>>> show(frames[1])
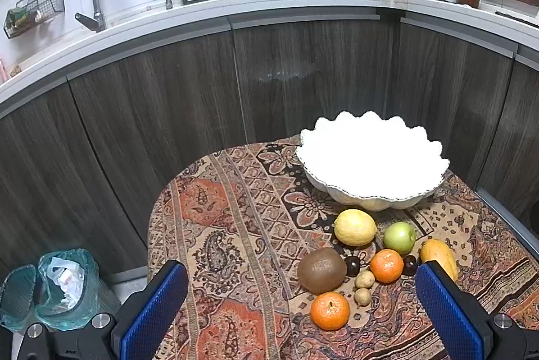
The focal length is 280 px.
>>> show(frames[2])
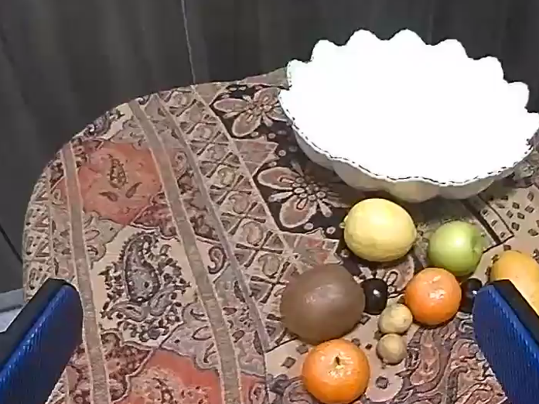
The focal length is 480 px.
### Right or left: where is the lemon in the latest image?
Right.

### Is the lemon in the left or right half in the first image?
Right.

